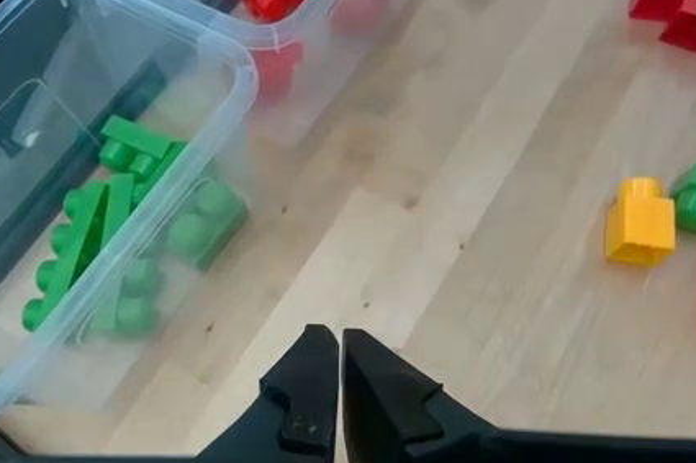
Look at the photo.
(1) How long is the yellow block near (641, 218) in actual size? Use a full sentence.
Solution: The span of the yellow block near (641, 218) along its longest direction is 5.9 cm.
(2) i need the depth for the yellow block near (641, 218)
Use a full sentence.
Solution: From the viewpoint of this photo, the yellow block near (641, 218) is 35.6 cm away.
